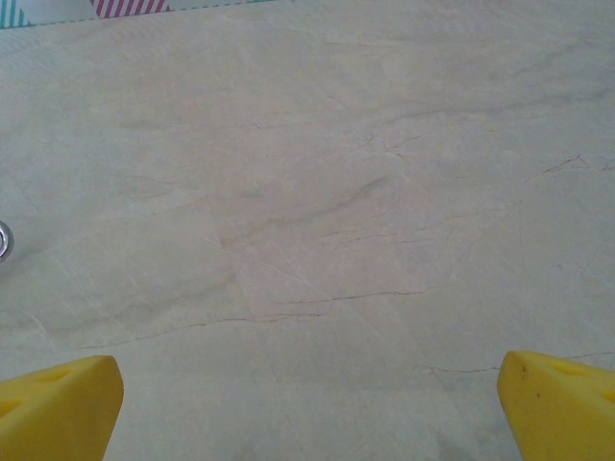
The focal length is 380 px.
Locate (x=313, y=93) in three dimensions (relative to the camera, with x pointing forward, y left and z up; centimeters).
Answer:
(26.3, -0.7, 9.6)

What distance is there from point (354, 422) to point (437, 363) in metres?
0.039

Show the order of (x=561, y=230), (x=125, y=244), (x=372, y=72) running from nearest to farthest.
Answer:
(x=561, y=230) < (x=125, y=244) < (x=372, y=72)

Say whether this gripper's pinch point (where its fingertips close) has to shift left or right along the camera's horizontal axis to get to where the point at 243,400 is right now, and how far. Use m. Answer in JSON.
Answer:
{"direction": "left", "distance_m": 0.025}

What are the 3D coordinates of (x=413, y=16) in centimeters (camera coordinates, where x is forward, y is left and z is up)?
(31.2, -9.2, 17.9)

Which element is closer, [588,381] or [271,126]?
[588,381]

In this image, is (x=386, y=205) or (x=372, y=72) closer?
(x=386, y=205)

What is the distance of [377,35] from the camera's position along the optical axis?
0.301 metres

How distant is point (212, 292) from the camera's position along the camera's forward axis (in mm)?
177

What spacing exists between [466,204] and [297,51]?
7.57 inches

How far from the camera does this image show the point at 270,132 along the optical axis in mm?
243

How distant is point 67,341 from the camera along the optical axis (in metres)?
0.171

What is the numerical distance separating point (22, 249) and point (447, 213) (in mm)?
231

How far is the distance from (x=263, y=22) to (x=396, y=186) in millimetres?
231

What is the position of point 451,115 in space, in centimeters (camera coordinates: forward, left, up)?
(23.0, -9.1, 7.1)

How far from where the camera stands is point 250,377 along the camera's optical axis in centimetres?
15.1

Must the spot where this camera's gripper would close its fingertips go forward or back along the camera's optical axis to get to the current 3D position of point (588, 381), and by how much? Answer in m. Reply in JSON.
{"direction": "back", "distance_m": 0.020}

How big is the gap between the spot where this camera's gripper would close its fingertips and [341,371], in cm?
6.0

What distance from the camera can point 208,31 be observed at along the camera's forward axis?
34.3 cm

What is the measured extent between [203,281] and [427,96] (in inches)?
7.18

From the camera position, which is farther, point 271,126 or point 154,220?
point 271,126

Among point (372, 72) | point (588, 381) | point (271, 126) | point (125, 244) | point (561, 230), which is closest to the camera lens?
point (588, 381)

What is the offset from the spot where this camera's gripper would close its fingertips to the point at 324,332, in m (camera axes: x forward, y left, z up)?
(0.066, -0.007, -0.007)

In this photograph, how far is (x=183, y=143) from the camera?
247mm

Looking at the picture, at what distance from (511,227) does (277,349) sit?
122 mm

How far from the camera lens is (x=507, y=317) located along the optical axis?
0.499 ft

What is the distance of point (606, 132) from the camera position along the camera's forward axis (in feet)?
0.676
